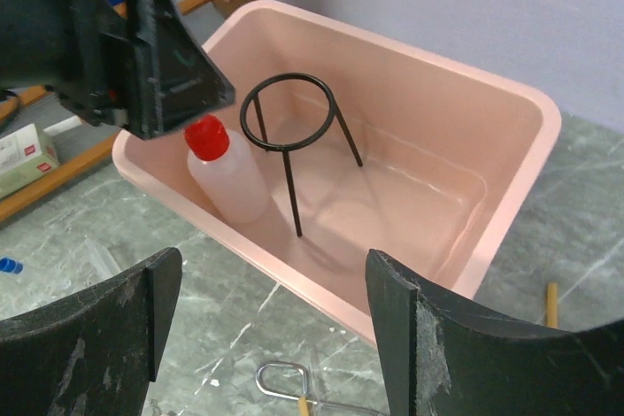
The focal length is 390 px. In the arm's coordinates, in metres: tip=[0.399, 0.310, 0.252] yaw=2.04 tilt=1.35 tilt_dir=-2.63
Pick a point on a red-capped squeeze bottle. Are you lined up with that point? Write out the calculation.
Red-capped squeeze bottle: pixel (221, 164)
Going straight down, the gripper lands at: (322, 347)
Error right in the image ~ -0.073 m
Error up in the image ~ 0.135 m
Image right, in the arm's axes = (cos(yaw), sin(yaw)) = (cos(2.04), sin(2.04)) = (-0.452, 0.892)
Image up, in the arm's axes = (-sin(yaw), cos(yaw)) = (-0.892, -0.452)
Move = error right * image right + error up * image up = -0.073 * (-0.452, 0.892) + 0.135 * (-0.892, -0.452) = (-0.087, -0.126) m
New position = tip + move = (0.399, 0.310) + (-0.087, -0.126) = (0.312, 0.184) m
Length of the move = sqrt((-0.087)**2 + (-0.126)**2) = 0.153 m
Lined up (within 0.02 m)? 0.153 >= 0.02, so no
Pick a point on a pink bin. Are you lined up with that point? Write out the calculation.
Pink bin: pixel (453, 127)
Going straight down, the gripper lands at: (322, 347)
Error right in the image ~ 0.128 m
Error up in the image ~ 0.166 m
Image right, in the arm's axes = (cos(yaw), sin(yaw)) = (cos(2.04), sin(2.04)) = (-0.452, 0.892)
Image up, in the arm's axes = (-sin(yaw), cos(yaw)) = (-0.892, -0.452)
Move = error right * image right + error up * image up = 0.128 * (-0.452, 0.892) + 0.166 * (-0.892, -0.452) = (-0.206, 0.039) m
New position = tip + move = (0.399, 0.310) + (-0.206, 0.039) = (0.193, 0.349) m
Length of the move = sqrt((-0.206)**2 + 0.039**2) = 0.210 m
Lined up (within 0.02 m)? 0.210 >= 0.02, so no
